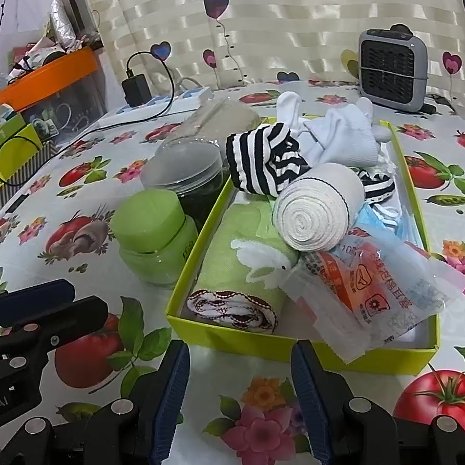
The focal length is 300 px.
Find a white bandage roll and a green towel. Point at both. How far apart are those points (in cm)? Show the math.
White bandage roll: pixel (316, 210), depth ≈ 15.1 cm
Green towel: pixel (238, 292), depth ≈ 16.5 cm
Gap across the image ≈ 5.9 cm
Depth gap = 16.5 - 15.1 = 1.4 cm
Straight-line distance = sqrt(gap across the image^2 + depth gap^2) = sqrt(5.9^2 + 1.4^2) = 6.1 cm
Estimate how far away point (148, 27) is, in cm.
47.2
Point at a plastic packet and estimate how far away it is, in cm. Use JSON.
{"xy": [365, 292], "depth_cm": 14.5}
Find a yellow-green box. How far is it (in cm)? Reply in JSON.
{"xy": [398, 360], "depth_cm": 13.5}
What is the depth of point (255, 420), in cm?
15.0
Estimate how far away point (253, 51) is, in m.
0.493
